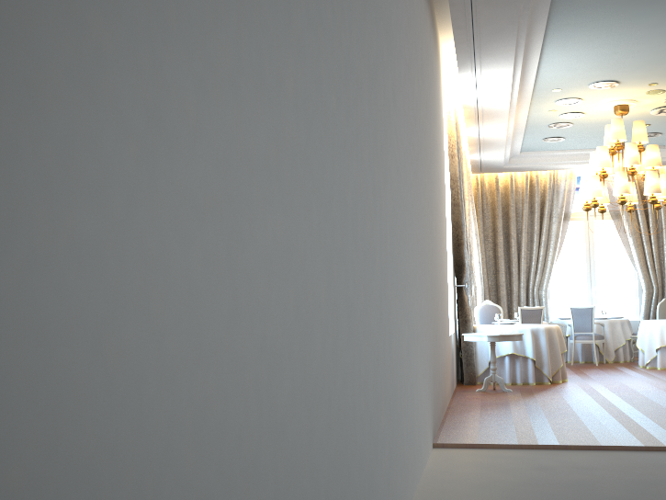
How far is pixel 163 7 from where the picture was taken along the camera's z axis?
130cm

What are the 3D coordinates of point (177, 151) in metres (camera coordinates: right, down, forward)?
(-0.26, -0.16, 1.35)

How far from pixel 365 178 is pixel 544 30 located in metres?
6.59

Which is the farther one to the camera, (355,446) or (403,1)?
(403,1)

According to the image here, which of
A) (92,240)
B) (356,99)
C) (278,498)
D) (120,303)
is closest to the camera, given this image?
(92,240)

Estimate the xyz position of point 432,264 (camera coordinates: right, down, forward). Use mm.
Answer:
(912, 129, 7479)

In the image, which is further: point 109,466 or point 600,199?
point 600,199

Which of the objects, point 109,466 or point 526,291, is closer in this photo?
point 109,466

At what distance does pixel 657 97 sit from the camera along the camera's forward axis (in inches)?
494

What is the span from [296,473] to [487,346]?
10.1 meters

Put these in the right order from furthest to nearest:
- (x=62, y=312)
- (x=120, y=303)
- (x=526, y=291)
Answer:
(x=526, y=291), (x=120, y=303), (x=62, y=312)

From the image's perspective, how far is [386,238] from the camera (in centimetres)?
412

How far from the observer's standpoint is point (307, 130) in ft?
7.70

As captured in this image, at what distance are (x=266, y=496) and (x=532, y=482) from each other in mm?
4052

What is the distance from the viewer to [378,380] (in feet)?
12.1

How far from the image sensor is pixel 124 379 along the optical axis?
3.75 feet

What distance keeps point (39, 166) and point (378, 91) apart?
10.4 feet

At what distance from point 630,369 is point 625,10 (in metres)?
7.32

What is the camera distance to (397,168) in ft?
15.5

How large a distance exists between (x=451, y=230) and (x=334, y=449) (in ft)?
30.8

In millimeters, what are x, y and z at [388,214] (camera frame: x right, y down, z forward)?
(287, -185, 4228)

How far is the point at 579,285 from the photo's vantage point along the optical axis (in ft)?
79.1

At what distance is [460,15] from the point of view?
26.6 ft
